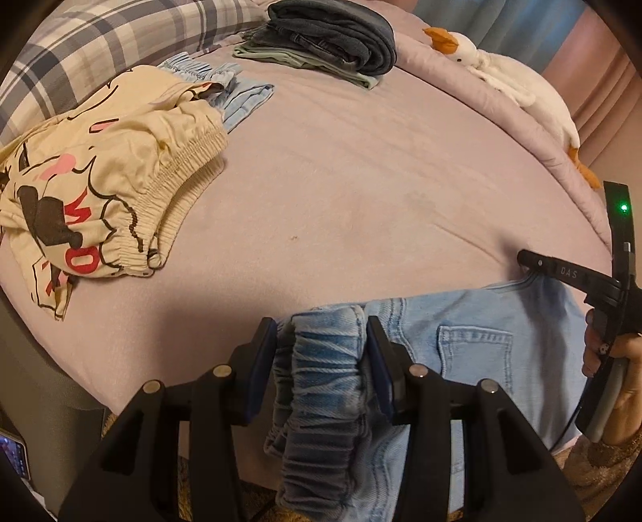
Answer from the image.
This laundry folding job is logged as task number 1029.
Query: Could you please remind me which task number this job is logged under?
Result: This job is logged as task number 1029.
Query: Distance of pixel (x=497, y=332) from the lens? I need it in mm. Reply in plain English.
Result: Measured from the camera, pixel (x=497, y=332) is 162 millimeters away.
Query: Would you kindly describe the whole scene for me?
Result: Several pieces of clothing lie on a bed with a pink sheet, some folded and some loose. A black gripper in the foreground is at a piece of light blue denim, while a hand on the right holds another black device at its other end. A plaid pillow and a white plush duck are near the far edges of the bed.
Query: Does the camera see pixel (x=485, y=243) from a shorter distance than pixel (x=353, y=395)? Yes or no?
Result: no
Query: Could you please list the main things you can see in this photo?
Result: I can see a pink bed, a plaid pillow, a cream printed garment, folded clothes, blue denim, a plush duck, curtains and black grippers.
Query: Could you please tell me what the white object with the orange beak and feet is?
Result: A plush duck
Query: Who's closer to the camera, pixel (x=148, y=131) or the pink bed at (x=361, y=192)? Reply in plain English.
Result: Weighing pixel (x=148, y=131) against the pink bed at (x=361, y=192) for camera distance, the nearer is pixel (x=148, y=131).
